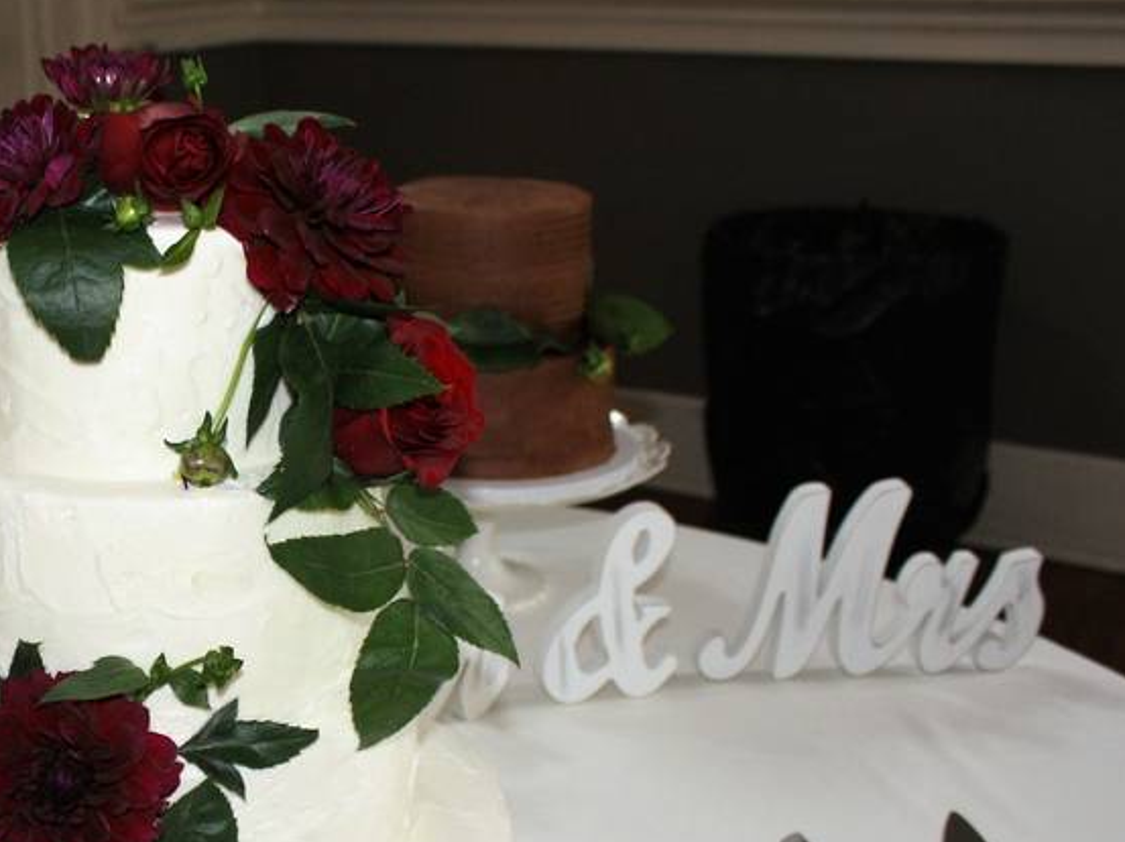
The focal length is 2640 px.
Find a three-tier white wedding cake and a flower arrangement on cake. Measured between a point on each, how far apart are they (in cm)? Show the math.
Three-tier white wedding cake: pixel (151, 588), depth ≈ 115.6 cm
Flower arrangement on cake: pixel (293, 338), depth ≈ 115.9 cm
Difference in the image plane ≈ 12.6 cm
Depth difference = 115.9 − 115.6 = 0.3 cm
Distance = √(difference in the image plane² + depth difference²) = √(12.6² + 0.3²) = 12.6 cm
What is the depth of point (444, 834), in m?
1.269
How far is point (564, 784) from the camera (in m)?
1.485
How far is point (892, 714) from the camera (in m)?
1.557
